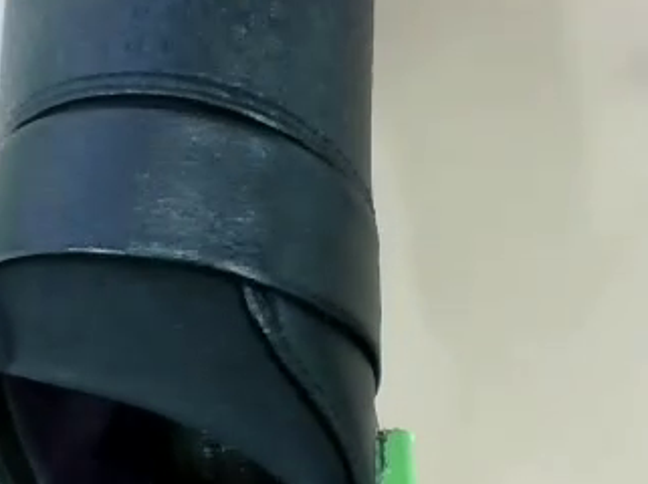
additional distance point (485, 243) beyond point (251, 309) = 29 centimeters
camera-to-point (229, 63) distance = 10 centimeters
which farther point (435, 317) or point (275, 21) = Point (435, 317)
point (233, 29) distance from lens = 10 centimeters
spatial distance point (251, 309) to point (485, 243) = 31 centimeters
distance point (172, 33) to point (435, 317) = 33 centimeters
